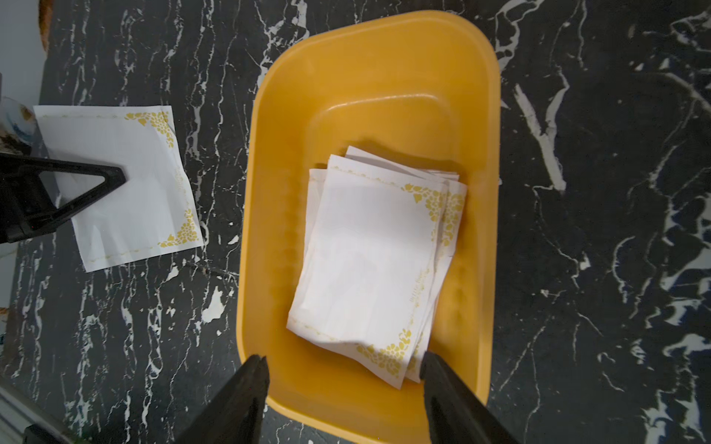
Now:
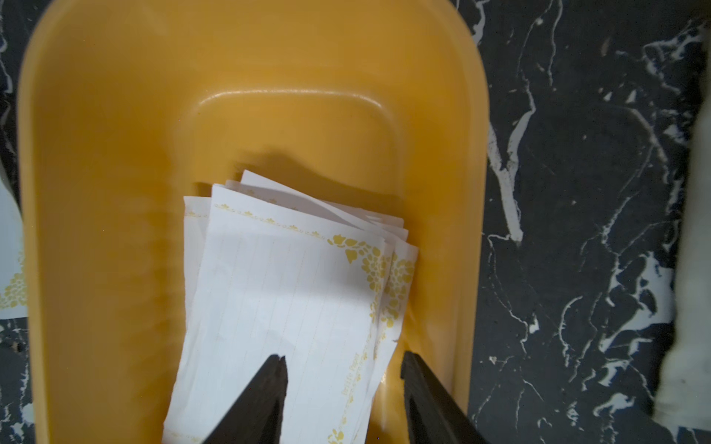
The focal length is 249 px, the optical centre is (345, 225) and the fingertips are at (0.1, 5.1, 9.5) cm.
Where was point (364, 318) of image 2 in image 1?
[426, 242]
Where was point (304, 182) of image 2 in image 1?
[386, 154]
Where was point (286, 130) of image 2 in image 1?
[374, 124]
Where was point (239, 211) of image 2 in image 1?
[344, 170]
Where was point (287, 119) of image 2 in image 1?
[375, 117]
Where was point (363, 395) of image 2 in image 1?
[426, 301]
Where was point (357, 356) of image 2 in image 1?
[421, 272]
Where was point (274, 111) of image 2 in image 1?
[366, 113]
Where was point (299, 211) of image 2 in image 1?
[382, 167]
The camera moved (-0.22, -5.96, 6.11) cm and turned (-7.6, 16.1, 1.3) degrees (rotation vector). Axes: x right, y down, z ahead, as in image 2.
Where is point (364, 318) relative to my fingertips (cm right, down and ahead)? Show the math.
In image 1: (426, 242)
Lens distortion: small
With the camera's turn undone = (426, 242) rotated by (7.6, -16.1, -1.3) degrees = (353, 208)
Disparity in y = 208 - 318 = -110 px
Pixels from centre = 208 - 225 = -17 px
Depth = (focal length * move down - pixels from centre * move ahead) / disparity = (249 * (-5.96) - (-17) * 6.11) / (-110) = (-1484.04 - (-103.87)) / (-110) = -1380.17 / (-110) = 12.5 cm
Right of the camera ~ 1.0 cm
Down from the camera ~ 4.4 cm
Offset = (right, down, depth) - fingertips = (1.0, 4.4, 12.5) - (0.1, 5.1, 9.5) = (0.9, -0.7, 3.0) cm
If I closed now, would that point be between the fingertips? no
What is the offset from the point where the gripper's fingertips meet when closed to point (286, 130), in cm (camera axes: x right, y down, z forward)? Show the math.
In image 1: (374, 124)
Lens distortion: small, but non-square pixels can throw off triangulation
Depth by eye ~ 13.8 cm
Right of the camera ~ -3.3 cm
Down from the camera ~ -4.9 cm
Offset = (right, down, depth) - fingertips = (-3.3, -4.9, 13.8) - (0.1, 5.1, 9.5) = (-3.4, -10.0, 4.3) cm
If I closed now, would that point be between the fingertips? no
